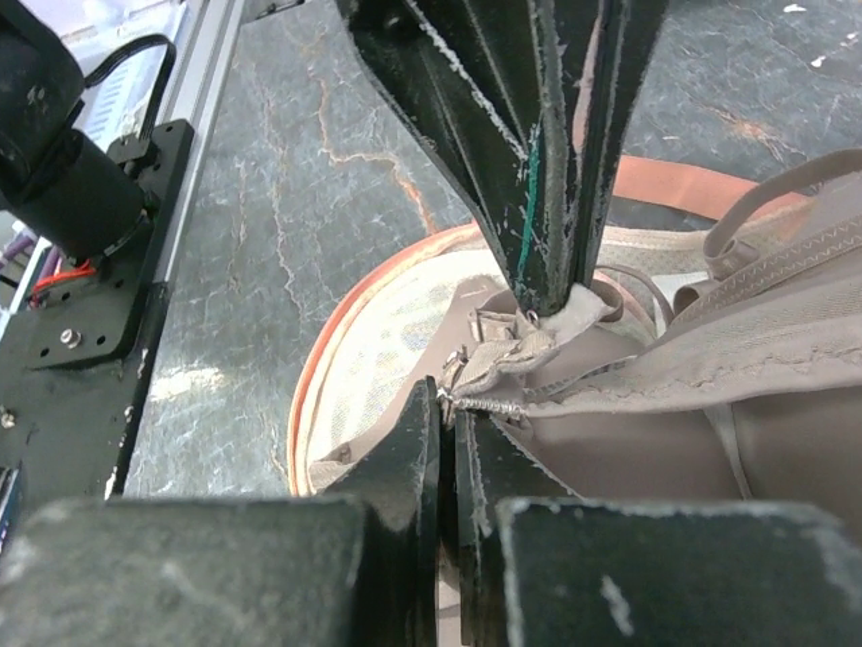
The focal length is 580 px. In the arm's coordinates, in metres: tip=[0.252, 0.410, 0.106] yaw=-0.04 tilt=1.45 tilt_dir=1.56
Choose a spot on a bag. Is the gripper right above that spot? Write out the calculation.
Bag: pixel (842, 407)
Where the gripper would land: (512, 494)
Offset right in the image ≈ 0.106 m
Offset up in the image ≈ 0.004 m
Image right, in the arm's axes = (cos(yaw), sin(yaw)) = (cos(-0.04), sin(-0.04)) = (0.999, -0.040)
Image up, in the arm's axes = (-sin(yaw), cos(yaw)) = (0.040, 0.999)
Move = offset right * image right + offset up * image up = 0.106 * (0.999, -0.040) + 0.004 * (0.040, 0.999) = (0.106, 0.000) m
New position = tip + move = (0.252, 0.410) + (0.106, 0.000) = (0.358, 0.410) m
Length of the move = sqrt(0.106^2 + 0.000^2) = 0.106 m
Lined up (within 0.02 m)? 0.106 >= 0.02, so no
